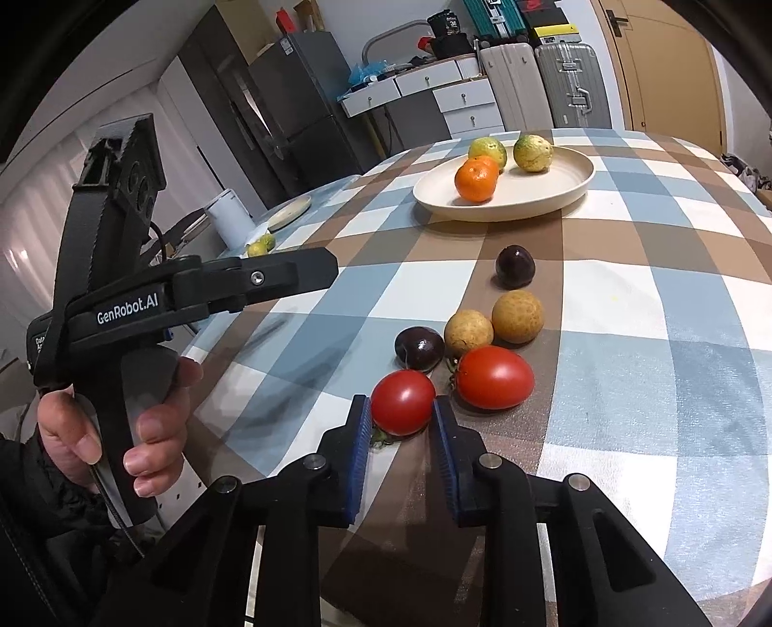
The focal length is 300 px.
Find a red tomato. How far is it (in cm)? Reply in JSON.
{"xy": [403, 397], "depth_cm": 11.7}
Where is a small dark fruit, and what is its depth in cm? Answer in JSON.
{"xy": [516, 268], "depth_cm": 17.0}
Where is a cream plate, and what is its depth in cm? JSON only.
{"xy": [518, 203], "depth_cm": 19.8}
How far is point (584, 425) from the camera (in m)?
0.108
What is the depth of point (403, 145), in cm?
210.3
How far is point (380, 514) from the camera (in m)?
0.116
